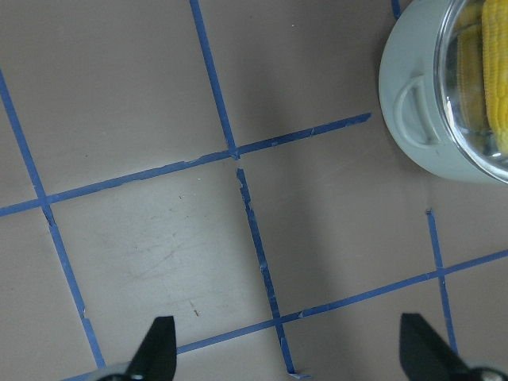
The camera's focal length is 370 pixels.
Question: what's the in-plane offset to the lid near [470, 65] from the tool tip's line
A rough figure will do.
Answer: 0.24m right, 0.18m up.

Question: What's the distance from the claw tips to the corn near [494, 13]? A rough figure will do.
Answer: 0.42m.

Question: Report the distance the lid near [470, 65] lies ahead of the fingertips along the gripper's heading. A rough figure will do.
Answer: 0.30m.

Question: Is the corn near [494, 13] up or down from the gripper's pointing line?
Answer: Up.

